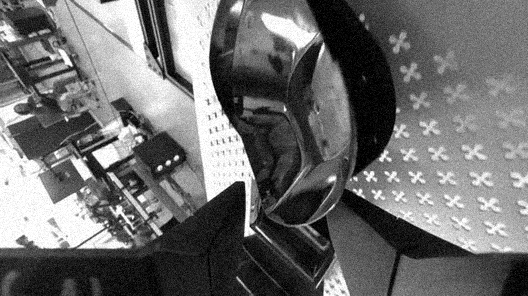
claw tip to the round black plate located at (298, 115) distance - 0.04m
